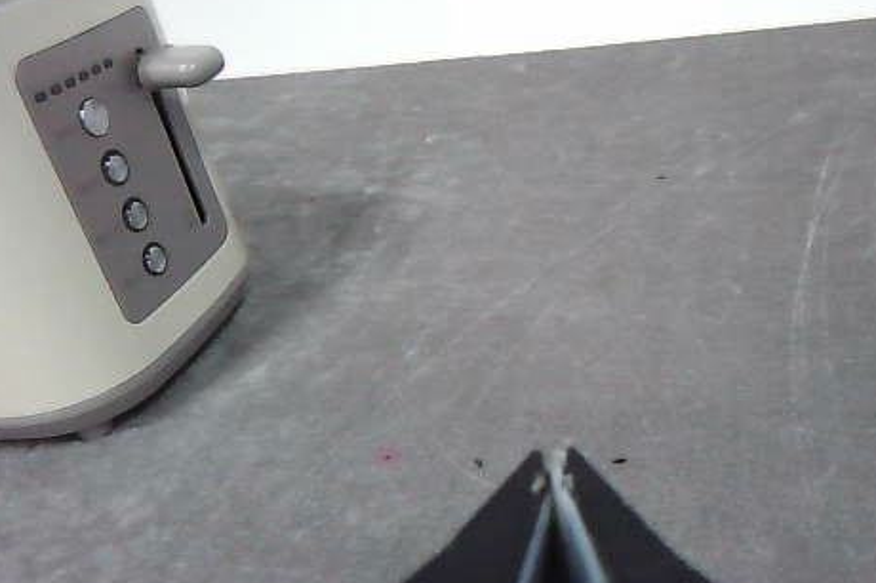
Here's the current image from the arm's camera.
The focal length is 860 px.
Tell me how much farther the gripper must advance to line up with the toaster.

Approximately 20.4 centimetres

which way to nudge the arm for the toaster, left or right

Left

